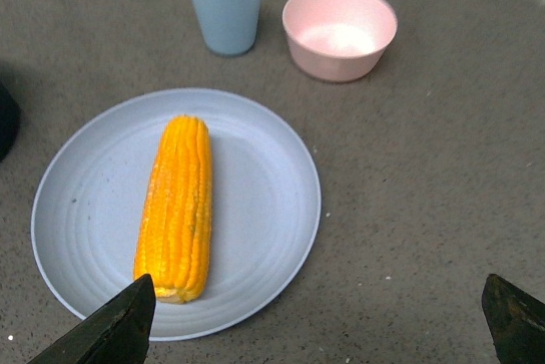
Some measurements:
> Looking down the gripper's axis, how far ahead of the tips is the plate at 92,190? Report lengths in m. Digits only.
0.219
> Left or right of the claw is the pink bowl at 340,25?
right
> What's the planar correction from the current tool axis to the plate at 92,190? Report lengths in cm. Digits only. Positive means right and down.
[-16.8, 9.6]
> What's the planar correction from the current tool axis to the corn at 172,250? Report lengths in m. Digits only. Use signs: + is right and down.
[-0.080, 0.096]
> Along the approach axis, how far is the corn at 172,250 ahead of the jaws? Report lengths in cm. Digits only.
13.7
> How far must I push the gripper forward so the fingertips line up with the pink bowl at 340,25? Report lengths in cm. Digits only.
42.9
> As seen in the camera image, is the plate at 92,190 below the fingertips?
no
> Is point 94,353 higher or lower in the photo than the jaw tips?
lower
